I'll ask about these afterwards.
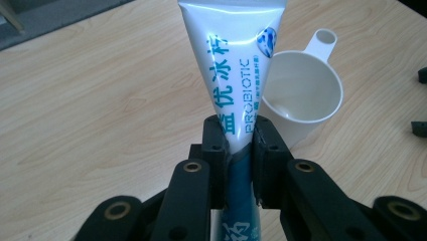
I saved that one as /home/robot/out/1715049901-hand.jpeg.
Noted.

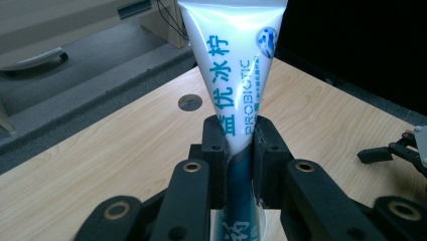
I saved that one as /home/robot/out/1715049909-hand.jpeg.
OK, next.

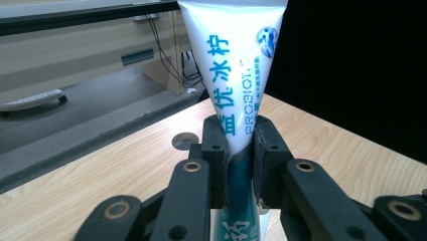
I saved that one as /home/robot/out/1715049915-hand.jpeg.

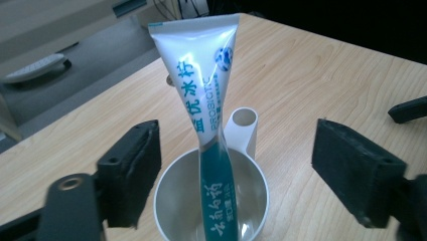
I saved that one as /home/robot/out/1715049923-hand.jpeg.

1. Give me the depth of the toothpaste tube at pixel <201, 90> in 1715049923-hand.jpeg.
11.2cm
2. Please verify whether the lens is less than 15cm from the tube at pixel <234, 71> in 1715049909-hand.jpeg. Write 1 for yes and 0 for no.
1
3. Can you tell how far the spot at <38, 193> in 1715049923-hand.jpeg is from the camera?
27.0cm
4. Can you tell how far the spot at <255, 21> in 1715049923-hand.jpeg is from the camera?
48.3cm
